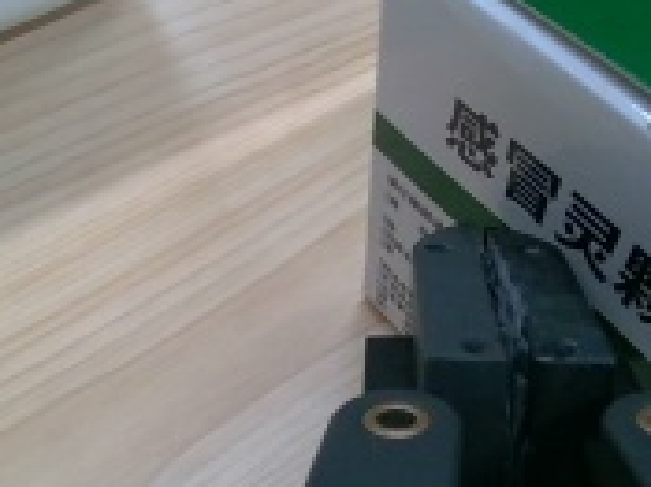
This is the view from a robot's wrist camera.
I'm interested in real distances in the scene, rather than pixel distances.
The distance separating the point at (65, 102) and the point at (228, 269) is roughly 57 mm.
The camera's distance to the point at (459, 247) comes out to 100 mm.
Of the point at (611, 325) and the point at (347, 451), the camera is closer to the point at (347, 451).
